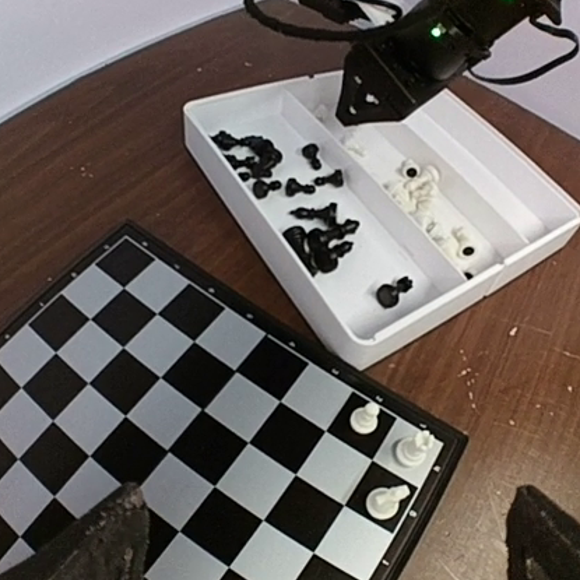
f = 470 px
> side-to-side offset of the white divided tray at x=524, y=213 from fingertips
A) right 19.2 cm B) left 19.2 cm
A
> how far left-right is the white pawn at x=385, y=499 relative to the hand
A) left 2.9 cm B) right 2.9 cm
B
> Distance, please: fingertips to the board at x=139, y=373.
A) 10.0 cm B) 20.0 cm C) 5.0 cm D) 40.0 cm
B
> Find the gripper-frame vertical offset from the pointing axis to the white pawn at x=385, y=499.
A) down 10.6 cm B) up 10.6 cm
A
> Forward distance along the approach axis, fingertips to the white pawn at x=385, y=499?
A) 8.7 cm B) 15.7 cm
A
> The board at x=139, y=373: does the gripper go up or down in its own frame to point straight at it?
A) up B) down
B
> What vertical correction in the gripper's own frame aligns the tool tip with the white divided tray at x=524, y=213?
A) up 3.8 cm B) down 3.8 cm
B
